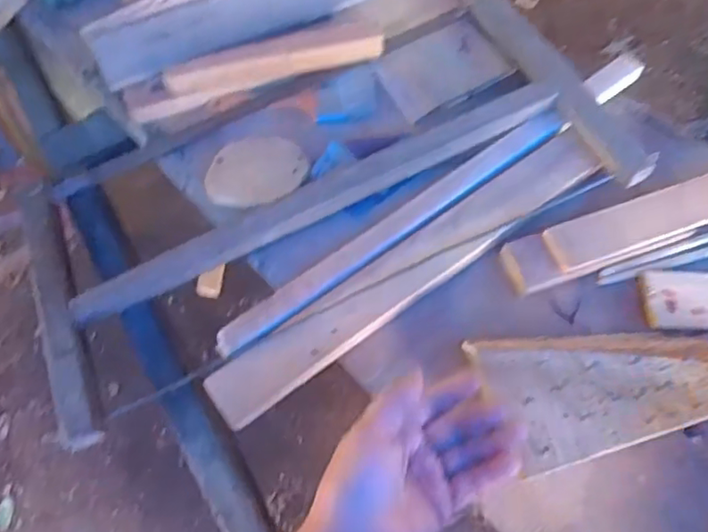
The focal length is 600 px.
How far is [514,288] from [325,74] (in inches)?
12.62

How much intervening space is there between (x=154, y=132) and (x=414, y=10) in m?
0.34

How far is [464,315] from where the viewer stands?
22.27 inches

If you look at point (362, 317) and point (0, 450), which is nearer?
point (362, 317)

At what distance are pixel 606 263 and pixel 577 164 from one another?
0.11 metres

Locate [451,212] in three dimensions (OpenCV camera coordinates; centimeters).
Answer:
(9.6, -5.2, 59.1)

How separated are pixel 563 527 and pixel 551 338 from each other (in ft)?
0.51

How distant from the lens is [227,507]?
0.53 m

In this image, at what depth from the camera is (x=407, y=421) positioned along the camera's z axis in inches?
15.43

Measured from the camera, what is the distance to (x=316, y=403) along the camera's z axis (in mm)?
661

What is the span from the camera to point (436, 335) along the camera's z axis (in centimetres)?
56.2

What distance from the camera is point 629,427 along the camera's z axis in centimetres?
49.0

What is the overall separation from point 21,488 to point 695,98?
1.80m

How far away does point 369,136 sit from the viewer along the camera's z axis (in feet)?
2.10

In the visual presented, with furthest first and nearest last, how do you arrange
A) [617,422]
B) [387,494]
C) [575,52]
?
1. [575,52]
2. [617,422]
3. [387,494]

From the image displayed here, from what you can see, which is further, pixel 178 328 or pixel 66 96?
pixel 178 328

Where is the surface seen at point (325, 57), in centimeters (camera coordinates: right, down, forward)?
(-3.3, -23.9, 68.0)

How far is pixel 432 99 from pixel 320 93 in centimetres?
12.5

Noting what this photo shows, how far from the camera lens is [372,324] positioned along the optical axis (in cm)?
55.0

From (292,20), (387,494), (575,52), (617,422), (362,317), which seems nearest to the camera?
(387,494)

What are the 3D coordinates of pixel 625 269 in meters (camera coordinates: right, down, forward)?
(0.256, 0.003, 0.570)

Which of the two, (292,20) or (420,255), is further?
(292,20)

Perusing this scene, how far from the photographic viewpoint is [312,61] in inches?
26.83
